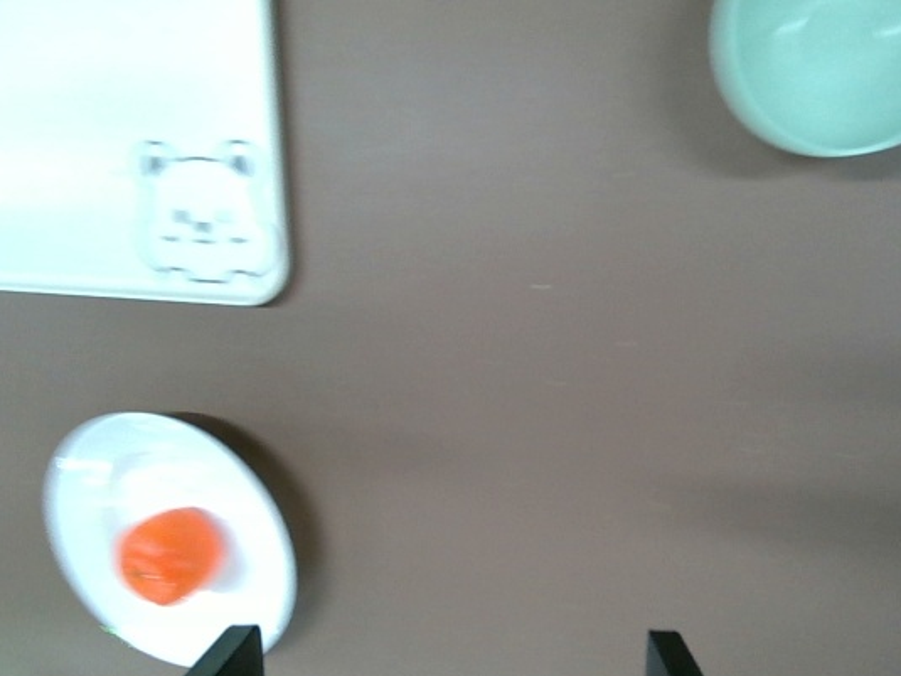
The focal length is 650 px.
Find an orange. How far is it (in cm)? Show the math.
Position in the image: (170, 553)
Edges: (150, 518), (194, 592)
Apparent size = sqrt((194 - 150)^2 + (592 - 518)^2) = 86 px
Actual size: about 6.6 cm
Distance from the camera = focal length * actual size / apparent size = 650 * 6.6 / 86 = 49.9 cm
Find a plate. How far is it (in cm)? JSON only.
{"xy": [86, 489], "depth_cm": 53.9}
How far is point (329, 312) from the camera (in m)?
0.461
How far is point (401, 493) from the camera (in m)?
0.486
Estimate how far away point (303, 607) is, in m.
0.544
